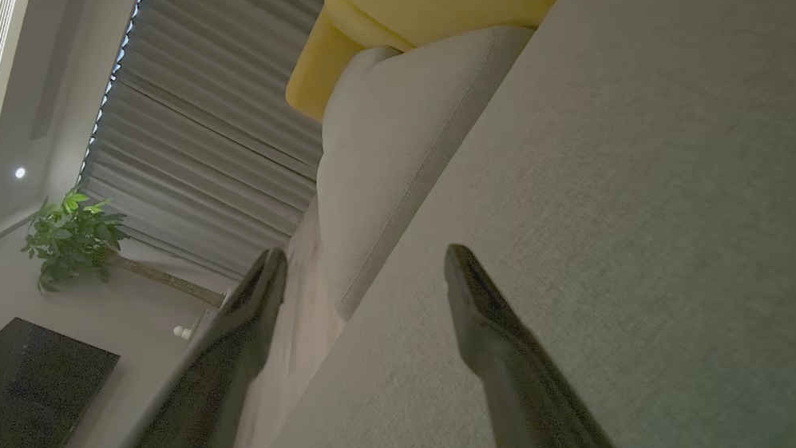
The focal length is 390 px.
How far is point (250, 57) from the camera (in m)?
3.48
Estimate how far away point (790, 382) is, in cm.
11.0
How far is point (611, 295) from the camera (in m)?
0.17
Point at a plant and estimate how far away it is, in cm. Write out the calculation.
Position in the image: (74, 234)
Opposite edges: (50, 291), (91, 205)
Size in the image = sqrt((91 - 50)^2 + (291 - 205)^2) = 95 px
Physical size ≈ 73.4 cm
Depth = focal length * physical size / size in the image = 390 * 73.4 / 95 = 301.3 cm
